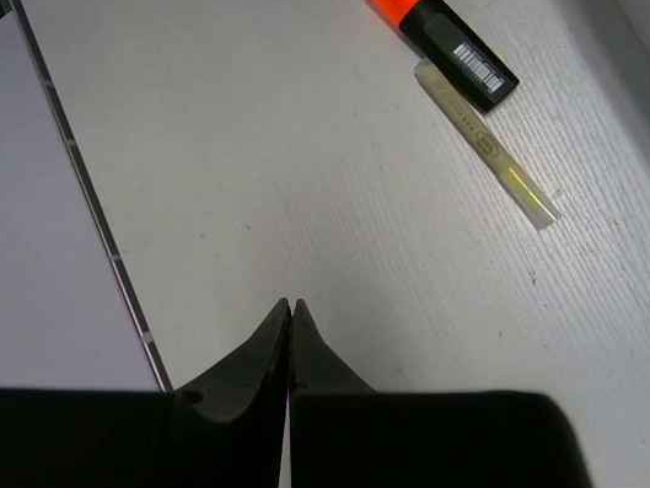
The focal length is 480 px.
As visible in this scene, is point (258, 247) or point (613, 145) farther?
point (258, 247)

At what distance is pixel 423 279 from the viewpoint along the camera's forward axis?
0.290 meters

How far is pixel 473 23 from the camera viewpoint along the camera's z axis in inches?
11.18

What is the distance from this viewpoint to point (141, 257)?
0.344 meters

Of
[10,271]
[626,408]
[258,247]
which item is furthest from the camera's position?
[10,271]

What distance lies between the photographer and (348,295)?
302mm

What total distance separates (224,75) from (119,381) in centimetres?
23.2

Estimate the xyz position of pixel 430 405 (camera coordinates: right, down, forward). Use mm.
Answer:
(7, 11, 33)

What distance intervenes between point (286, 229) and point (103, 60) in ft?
0.634

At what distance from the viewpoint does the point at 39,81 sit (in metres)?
0.369

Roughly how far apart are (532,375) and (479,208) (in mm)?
100

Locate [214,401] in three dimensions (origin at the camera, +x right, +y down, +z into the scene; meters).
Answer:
(-0.017, 0.025, 0.074)

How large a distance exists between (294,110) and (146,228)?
13.5 cm

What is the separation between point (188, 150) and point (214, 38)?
7.8 cm

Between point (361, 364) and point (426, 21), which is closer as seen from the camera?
point (426, 21)

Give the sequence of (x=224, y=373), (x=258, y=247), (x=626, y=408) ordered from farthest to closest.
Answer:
(x=258, y=247) > (x=626, y=408) > (x=224, y=373)

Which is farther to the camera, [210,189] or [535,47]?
[210,189]

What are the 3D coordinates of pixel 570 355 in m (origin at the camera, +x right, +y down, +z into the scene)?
(0.137, 0.062, 0.268)

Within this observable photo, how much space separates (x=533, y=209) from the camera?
10.53 inches

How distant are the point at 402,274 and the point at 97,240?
0.226 m

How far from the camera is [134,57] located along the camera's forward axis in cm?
34.7

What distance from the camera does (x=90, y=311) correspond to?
0.355 m

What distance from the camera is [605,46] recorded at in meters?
0.265
